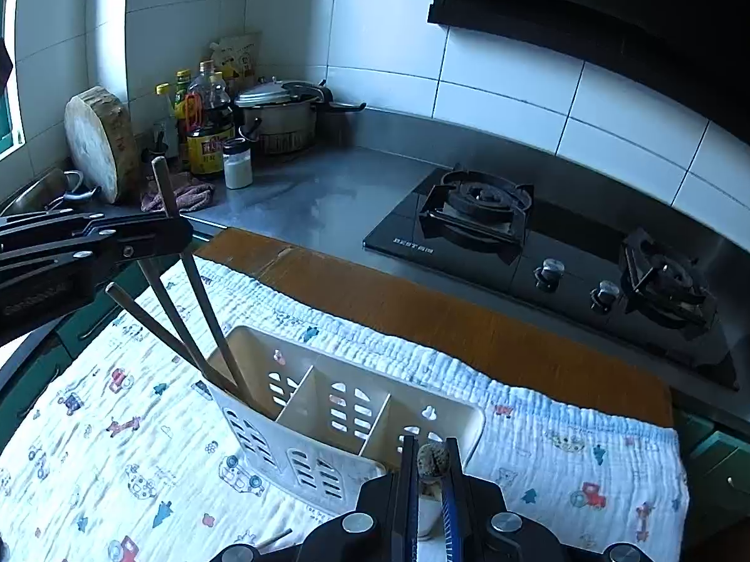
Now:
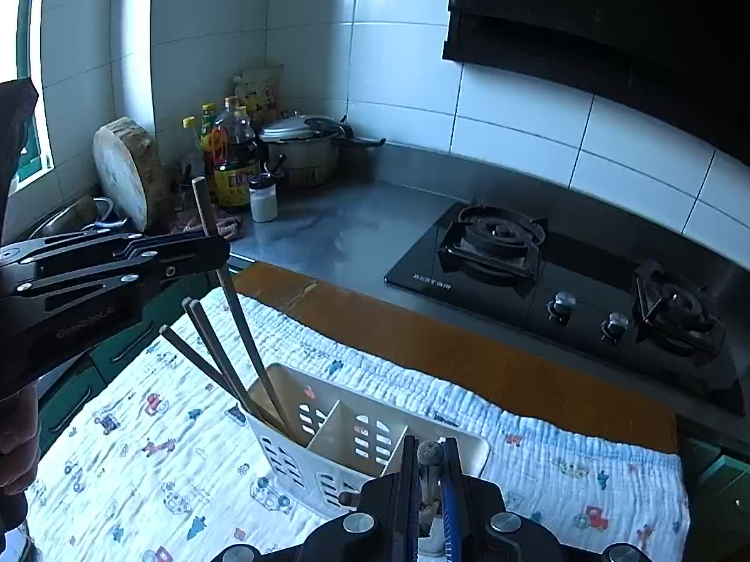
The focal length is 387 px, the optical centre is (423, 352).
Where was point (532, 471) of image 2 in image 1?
[525, 445]
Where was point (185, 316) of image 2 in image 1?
[149, 288]
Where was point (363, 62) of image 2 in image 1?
[344, 27]
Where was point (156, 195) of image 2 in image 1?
[126, 164]
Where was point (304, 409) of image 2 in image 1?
[274, 378]
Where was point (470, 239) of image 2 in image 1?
[453, 203]
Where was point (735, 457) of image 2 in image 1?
[728, 432]
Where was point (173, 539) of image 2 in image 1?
[138, 527]
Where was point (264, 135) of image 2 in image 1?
[240, 100]
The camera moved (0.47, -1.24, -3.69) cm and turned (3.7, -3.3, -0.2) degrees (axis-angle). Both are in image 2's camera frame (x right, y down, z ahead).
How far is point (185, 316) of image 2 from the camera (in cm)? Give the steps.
Match in image 1: (149, 288)
Lens distortion: too large to triangulate
Depth ≈ 54.9 cm
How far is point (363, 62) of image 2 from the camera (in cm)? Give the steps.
Match in image 1: (344, 27)
Lens distortion: too large to triangulate
Depth ≈ 83.2 cm
